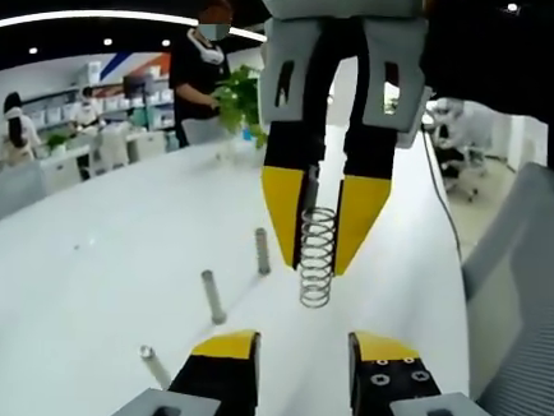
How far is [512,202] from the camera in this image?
0.23m

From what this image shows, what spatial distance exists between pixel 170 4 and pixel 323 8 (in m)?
4.32

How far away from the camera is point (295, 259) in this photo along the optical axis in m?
0.13

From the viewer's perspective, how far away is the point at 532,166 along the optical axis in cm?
20.0

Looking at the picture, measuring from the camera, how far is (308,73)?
0.394 ft

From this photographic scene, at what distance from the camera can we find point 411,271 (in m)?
0.30

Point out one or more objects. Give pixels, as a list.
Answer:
- coiled bare-wire spring (315,258)

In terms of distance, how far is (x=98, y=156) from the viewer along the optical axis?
7.570ft

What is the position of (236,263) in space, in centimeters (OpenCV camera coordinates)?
(-5.4, 7.3, 34.9)

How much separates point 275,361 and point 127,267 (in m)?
0.27

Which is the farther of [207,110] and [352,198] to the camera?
[207,110]

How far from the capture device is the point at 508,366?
0.13 m

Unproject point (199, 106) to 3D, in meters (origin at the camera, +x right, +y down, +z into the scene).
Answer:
(-0.424, -0.537, 1.338)

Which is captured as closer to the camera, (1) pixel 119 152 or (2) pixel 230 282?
(2) pixel 230 282

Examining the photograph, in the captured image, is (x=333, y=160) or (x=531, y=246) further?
(x=333, y=160)

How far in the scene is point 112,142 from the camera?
238.3cm

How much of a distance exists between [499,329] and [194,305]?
0.32 meters

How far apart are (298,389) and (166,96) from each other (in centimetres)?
453.2
